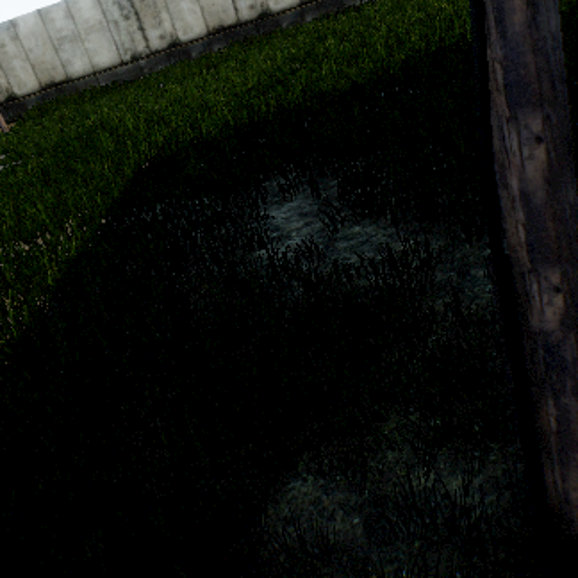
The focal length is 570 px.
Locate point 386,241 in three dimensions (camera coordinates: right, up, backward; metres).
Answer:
(0.89, 0.47, -5.39)

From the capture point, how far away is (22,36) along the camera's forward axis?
814 inches

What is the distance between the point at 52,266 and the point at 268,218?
2.53 meters

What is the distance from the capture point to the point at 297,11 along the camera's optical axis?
804 inches

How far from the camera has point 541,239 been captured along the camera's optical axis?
1802 millimetres

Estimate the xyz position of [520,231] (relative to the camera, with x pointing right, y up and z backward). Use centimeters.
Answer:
(71, 19, -182)

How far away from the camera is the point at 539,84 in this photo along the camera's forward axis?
1.55 metres

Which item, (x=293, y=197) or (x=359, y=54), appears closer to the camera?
(x=293, y=197)

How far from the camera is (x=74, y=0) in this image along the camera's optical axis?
65.7 feet

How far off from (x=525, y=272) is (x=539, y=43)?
2.35 ft

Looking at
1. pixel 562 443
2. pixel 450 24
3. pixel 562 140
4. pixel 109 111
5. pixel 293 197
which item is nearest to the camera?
pixel 562 140

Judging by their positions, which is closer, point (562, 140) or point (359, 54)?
point (562, 140)

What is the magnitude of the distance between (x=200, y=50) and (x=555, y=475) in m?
21.7

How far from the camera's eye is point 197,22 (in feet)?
67.4

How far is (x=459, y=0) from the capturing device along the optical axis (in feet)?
44.5

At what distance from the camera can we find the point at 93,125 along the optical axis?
14193 mm

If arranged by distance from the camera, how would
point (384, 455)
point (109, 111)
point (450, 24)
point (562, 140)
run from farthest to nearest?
point (109, 111) > point (450, 24) > point (384, 455) > point (562, 140)

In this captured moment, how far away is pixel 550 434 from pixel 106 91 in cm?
2142

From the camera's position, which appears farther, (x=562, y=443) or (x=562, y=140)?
(x=562, y=443)

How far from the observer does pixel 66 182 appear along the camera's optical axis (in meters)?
9.98

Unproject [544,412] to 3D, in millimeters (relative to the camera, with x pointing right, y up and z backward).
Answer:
(902, -422, -2206)

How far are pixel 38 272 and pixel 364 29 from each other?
38.1 ft

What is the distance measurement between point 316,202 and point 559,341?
15.7ft
